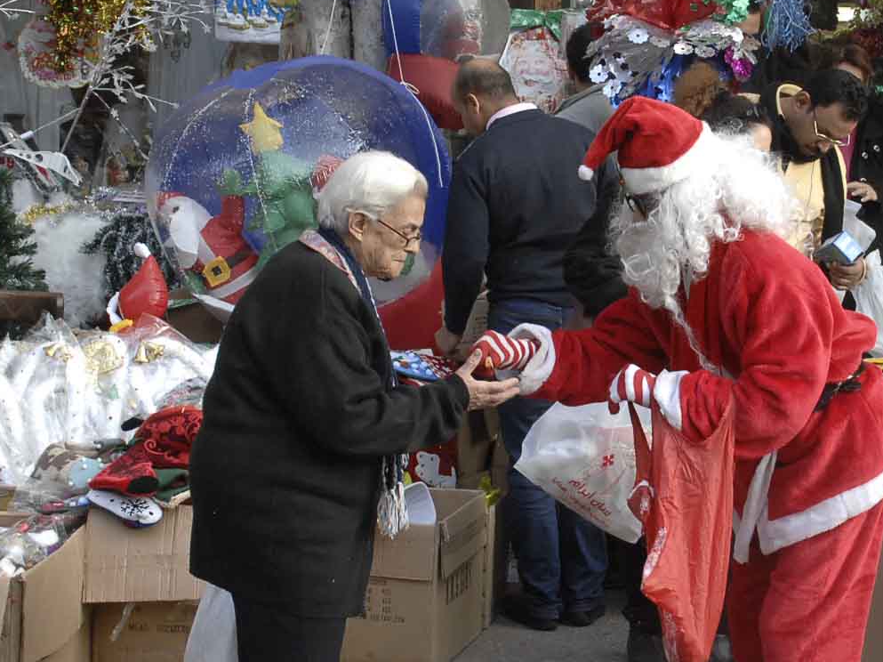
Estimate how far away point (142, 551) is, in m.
4.609
